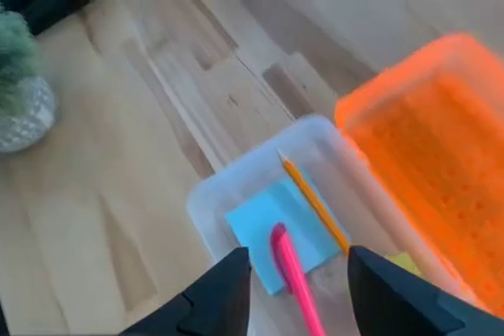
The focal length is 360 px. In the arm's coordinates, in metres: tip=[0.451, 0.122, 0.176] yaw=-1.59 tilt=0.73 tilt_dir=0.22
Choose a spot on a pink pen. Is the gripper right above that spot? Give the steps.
Pink pen: at (297, 289)
Going straight down, the gripper lands at: (334, 302)
Offset right in the image ≈ -0.026 m
Offset up in the image ≈ 0.009 m
Image right, in the arm's axes = (cos(yaw), sin(yaw)) = (cos(-1.59), sin(-1.59)) = (-0.019, -1.000)
Image up, in the arm's axes = (-sin(yaw), cos(yaw)) = (1.000, -0.019)
Move = offset right × image right + offset up × image up = -0.026 × (-0.019, -1.000) + 0.009 × (1.000, -0.019) = (0.009, 0.026) m
Goal = tip + move = (0.451, 0.122) + (0.009, 0.026) = (0.460, 0.148) m
Length of the move = √(0.009² + 0.026²) = 0.028 m
Lined up (within 0.02 m)? 0.028 ≥ 0.02, so no
